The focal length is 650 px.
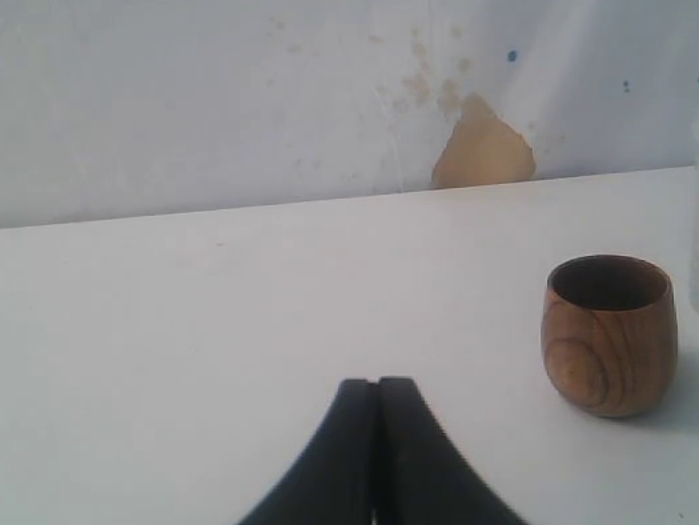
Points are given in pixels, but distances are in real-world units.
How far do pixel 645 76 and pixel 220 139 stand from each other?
0.430 metres

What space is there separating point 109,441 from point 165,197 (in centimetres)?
38.4

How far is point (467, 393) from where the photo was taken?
417mm

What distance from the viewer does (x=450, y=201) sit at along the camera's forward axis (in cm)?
67.4

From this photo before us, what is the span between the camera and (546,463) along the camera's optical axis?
361 millimetres

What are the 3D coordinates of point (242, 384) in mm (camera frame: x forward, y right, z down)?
(458, -73, 84)

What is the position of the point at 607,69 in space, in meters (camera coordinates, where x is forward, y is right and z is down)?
(0.615, 0.245, -0.183)

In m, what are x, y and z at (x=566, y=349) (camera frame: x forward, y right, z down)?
(0.369, 0.122, 0.049)

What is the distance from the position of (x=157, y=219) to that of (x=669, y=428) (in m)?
0.571

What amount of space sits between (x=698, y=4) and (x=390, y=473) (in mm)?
615

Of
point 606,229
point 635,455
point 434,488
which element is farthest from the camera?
point 606,229

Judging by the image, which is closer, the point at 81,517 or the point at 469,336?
the point at 81,517

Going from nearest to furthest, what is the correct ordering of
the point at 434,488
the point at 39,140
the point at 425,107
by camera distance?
the point at 434,488 → the point at 425,107 → the point at 39,140

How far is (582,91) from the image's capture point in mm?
630

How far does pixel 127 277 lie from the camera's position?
0.630 metres

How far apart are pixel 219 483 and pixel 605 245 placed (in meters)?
0.360

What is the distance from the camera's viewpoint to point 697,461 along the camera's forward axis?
34.9cm

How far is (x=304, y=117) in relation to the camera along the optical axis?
0.680 meters

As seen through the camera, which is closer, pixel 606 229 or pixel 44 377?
pixel 44 377

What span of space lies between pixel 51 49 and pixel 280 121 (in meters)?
0.236

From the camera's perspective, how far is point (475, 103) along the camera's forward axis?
647 millimetres

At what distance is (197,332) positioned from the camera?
20.66 inches

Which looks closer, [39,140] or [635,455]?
[635,455]
